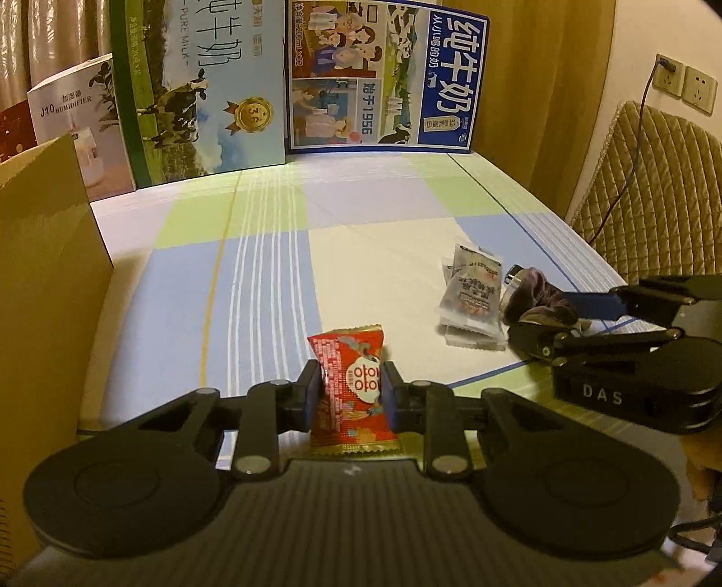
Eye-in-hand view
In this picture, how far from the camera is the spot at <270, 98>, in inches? Around 13.7 inches
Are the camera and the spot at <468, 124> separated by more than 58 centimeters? No
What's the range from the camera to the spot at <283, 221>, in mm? Around 306 millimeters
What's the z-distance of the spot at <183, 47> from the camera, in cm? Around 26.8 centimeters
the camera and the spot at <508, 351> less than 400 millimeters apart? Yes
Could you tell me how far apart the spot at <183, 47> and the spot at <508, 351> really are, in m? Around 0.429 meters
